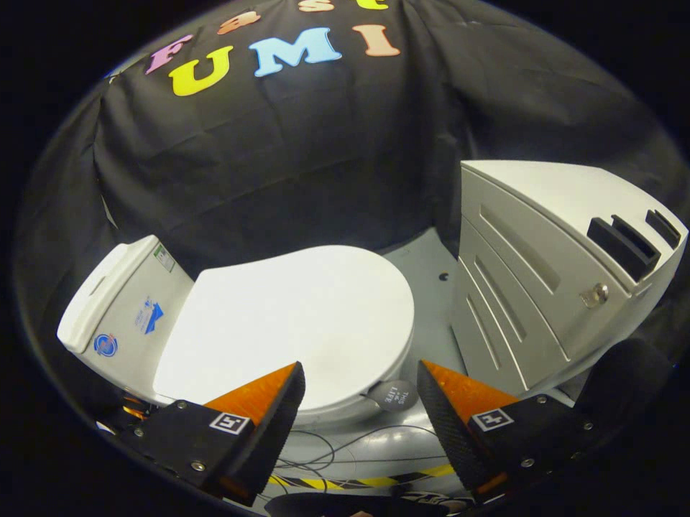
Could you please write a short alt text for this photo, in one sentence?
A fisheye view from a gripper shows a white toilet with its lid closed beside a pale drawer cabinet, in front of a black cloth backdrop with colourful letters.
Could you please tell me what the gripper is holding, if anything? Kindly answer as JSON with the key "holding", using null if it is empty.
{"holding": null}
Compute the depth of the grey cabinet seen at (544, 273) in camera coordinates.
0.180 m
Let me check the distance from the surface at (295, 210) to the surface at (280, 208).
0.069 m
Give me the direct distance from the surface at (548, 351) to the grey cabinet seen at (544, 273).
0.102 m
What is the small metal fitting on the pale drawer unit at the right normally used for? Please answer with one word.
Locking
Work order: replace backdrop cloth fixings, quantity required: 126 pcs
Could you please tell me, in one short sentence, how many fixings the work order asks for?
The work order asks for 126 pcs.
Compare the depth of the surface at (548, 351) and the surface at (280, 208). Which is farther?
the surface at (280, 208)
